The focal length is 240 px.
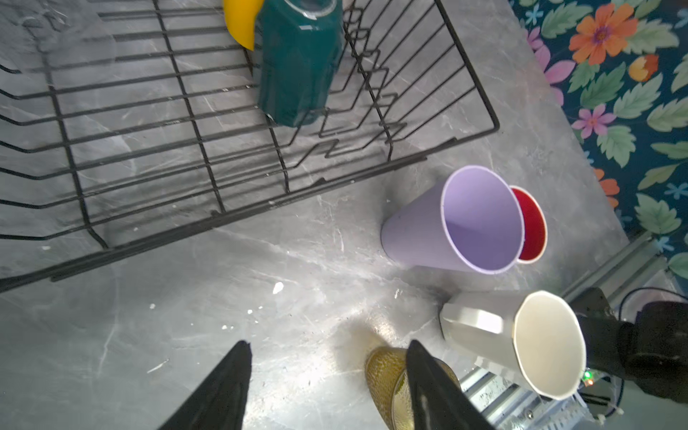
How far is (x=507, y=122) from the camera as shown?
0.424 metres

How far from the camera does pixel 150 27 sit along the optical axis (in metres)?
0.285

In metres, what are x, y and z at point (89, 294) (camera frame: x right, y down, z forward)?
(-0.221, 0.066, 0.221)

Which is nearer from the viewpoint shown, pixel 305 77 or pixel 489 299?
pixel 305 77

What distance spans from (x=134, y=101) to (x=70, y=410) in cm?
27.9

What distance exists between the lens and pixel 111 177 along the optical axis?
24.3cm

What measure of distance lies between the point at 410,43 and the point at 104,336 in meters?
0.535

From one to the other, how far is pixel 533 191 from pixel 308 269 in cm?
40.4

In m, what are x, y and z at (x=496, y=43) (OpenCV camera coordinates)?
(0.319, -0.313, 0.461)

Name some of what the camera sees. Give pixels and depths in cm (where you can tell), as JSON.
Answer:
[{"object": "olive-amber glass", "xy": [382, 372]}, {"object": "counter", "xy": [185, 297], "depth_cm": 24.1}]

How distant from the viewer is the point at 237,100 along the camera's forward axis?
0.295 meters

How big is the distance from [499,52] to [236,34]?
47.9 cm

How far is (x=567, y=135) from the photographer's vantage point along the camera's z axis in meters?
0.463

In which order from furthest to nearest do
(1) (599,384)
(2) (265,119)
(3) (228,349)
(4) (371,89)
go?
(1) (599,384) → (4) (371,89) → (2) (265,119) → (3) (228,349)

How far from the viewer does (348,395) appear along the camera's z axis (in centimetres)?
26.3

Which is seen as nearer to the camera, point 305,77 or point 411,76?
point 305,77

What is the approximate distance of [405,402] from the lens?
199 mm

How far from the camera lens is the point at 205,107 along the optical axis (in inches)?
11.15
